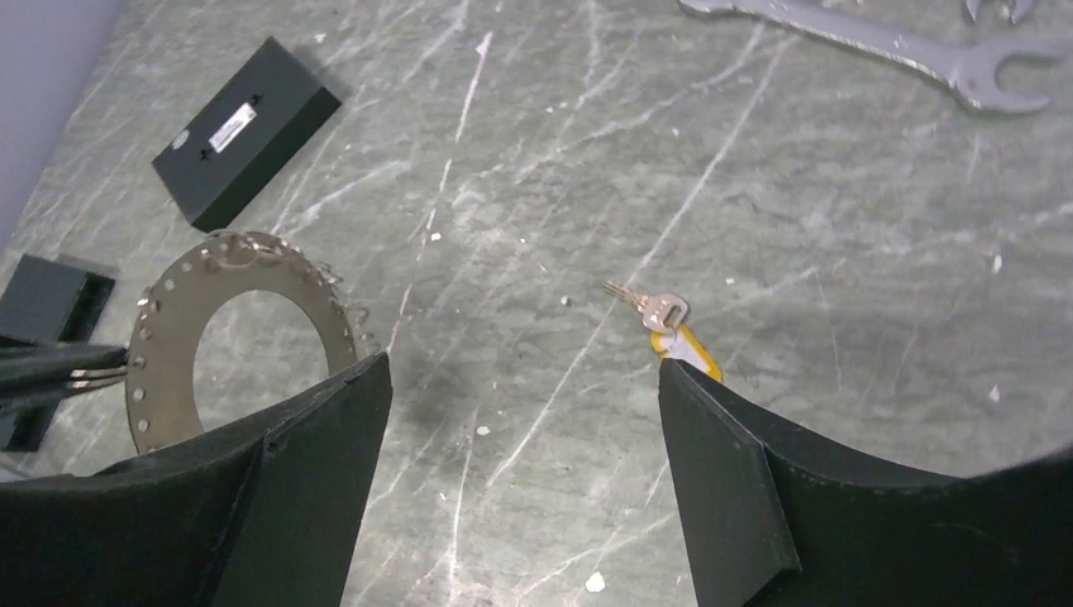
the black box near (x=262, y=116) longest visible dimension: 16 cm
the key near (x=664, y=309) or the black box near (x=262, y=116) farther away: the black box
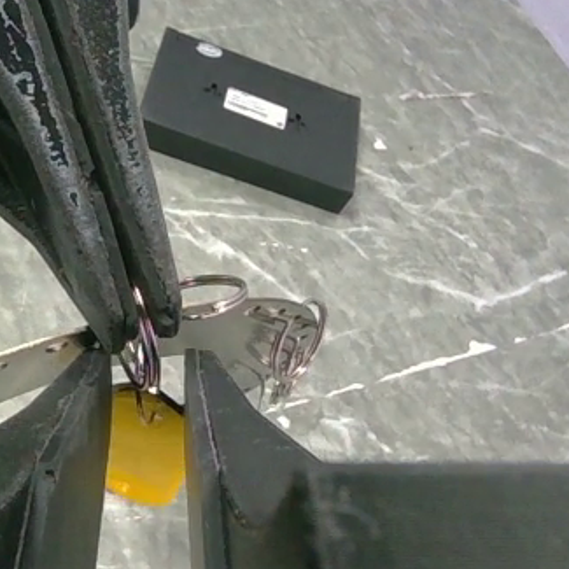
the black box or the yellow key farther away: the black box
